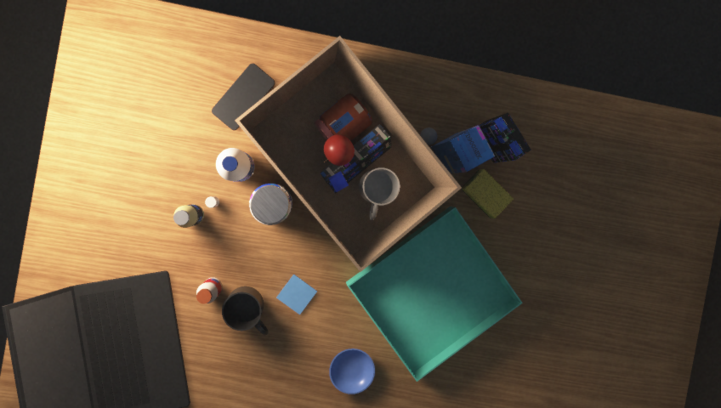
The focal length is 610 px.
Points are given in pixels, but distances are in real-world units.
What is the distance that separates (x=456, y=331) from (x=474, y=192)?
0.331 m

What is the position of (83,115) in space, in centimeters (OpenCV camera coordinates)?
(-61.2, -19.7, 136.0)

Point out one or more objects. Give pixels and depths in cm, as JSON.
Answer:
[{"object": "phone", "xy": [242, 95], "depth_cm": 138.2}, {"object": "block", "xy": [338, 181], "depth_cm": 129.3}, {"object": "jar", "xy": [270, 204], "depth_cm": 125.9}, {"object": "laptop", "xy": [99, 346], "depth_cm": 136.4}]

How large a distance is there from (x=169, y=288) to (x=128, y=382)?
22.7cm

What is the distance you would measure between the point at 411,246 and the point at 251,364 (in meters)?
0.455

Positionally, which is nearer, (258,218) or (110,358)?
(258,218)

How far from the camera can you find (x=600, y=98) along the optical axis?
57.65 inches

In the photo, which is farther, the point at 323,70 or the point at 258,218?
the point at 323,70

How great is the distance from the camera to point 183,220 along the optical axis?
1.247 m

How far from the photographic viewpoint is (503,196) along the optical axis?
141.3 cm

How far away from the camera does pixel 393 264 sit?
142.8 cm

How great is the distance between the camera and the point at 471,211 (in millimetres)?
1444

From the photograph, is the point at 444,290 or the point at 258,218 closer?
the point at 258,218

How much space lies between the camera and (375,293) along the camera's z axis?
4.678 feet

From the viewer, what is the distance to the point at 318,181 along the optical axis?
1.407 metres

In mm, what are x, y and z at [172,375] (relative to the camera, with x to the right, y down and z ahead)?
(-423, 385, 1381)

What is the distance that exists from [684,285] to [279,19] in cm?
151.4

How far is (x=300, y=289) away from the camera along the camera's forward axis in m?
1.408
